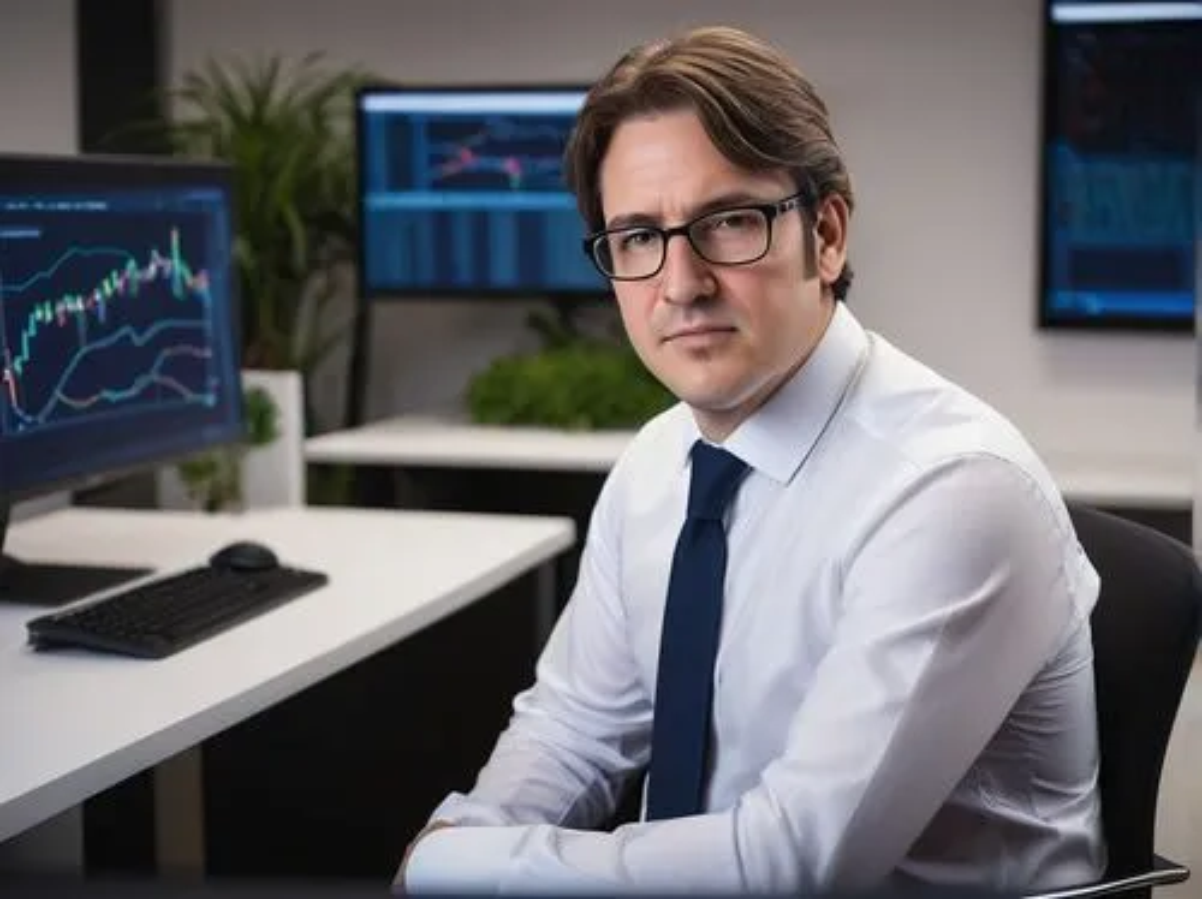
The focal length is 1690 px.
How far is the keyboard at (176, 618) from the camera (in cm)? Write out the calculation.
Endpoints: (41, 649), (293, 567)
Actual size: about 27.7 cm
Size in the image = sqrt((293 - 41)^2 + (649 - 567)^2) = 265 px
Depth = focal length * actual size / size in the image = 1690 * 27.7 / 265 = 176.7 cm
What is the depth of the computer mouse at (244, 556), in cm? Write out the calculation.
Endpoints: (208, 560), (279, 560)
Actual size: about 8.4 cm
Size in the image = 279 - 208 = 71 px
Depth = focal length * actual size / size in the image = 1690 * 8.4 / 71 = 199.9 cm
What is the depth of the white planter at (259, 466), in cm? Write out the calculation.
Endpoints: (155, 479), (306, 479)
Actual size: about 22.8 cm
Size in the image = 306 - 155 = 151 px
Depth = focal length * actual size / size in the image = 1690 * 22.8 / 151 = 255.2 cm
